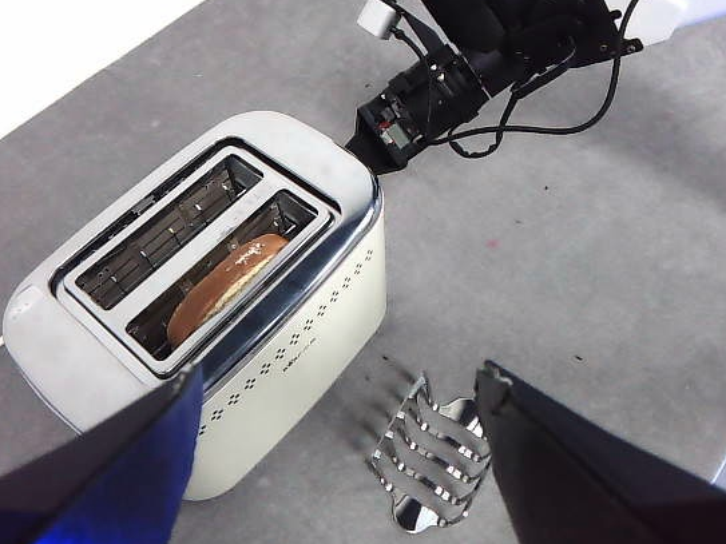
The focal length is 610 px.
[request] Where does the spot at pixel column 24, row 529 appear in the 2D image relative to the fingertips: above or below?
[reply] below
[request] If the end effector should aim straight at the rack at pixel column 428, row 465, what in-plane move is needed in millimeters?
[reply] right: 69, down: 252
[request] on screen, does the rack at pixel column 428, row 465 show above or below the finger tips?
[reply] below
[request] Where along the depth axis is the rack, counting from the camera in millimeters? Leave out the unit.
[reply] 486
